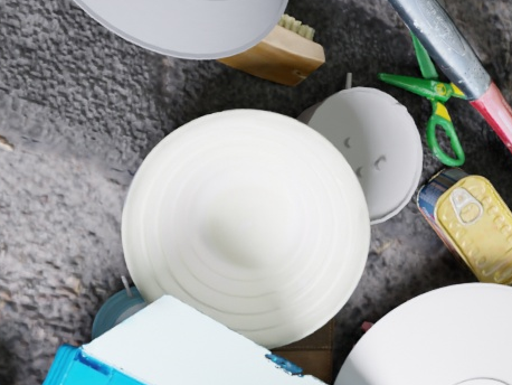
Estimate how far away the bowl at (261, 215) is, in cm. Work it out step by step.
Opposite edges: (120, 229), (371, 229)
True size ≈ 18.4 cm
Apparent size = 371 − 120 = 251 px
Focal length ≈ 1030 px
Depth = focal length × true size / apparent size = 1030 × 18.4 / 251 = 75.5 cm
